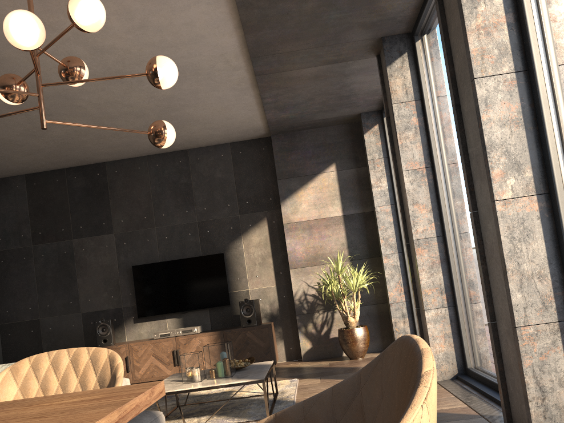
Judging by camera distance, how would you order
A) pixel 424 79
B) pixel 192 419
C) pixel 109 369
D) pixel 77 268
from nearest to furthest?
pixel 109 369, pixel 192 419, pixel 424 79, pixel 77 268

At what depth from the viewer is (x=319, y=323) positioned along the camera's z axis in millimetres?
6414

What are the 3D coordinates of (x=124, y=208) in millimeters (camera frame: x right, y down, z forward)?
(-2172, -42, 7003)

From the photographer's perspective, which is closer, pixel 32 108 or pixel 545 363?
pixel 545 363

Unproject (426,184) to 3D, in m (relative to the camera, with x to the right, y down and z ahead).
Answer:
(1.23, -0.23, 4.35)

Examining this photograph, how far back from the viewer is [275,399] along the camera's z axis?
4.10 m

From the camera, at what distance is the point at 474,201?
8.99 ft

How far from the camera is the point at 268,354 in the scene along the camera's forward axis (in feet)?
19.9

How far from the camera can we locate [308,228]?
6.61 meters

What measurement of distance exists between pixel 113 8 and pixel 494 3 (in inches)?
99.9

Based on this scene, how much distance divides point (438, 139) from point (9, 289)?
5.96m

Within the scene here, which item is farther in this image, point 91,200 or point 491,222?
point 91,200

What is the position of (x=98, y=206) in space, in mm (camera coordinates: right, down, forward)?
(-2542, -58, 7027)

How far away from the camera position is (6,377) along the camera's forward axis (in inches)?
55.5

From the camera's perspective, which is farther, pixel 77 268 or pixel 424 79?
pixel 77 268

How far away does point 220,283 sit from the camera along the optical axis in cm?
668

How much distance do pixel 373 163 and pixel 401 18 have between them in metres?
2.28

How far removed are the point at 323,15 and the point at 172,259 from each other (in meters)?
3.96

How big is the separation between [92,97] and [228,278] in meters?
2.87

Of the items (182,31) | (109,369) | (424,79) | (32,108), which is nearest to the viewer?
(109,369)

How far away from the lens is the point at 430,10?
407 centimetres

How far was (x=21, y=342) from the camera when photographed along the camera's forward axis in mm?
6800

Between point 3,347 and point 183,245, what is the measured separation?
9.38ft
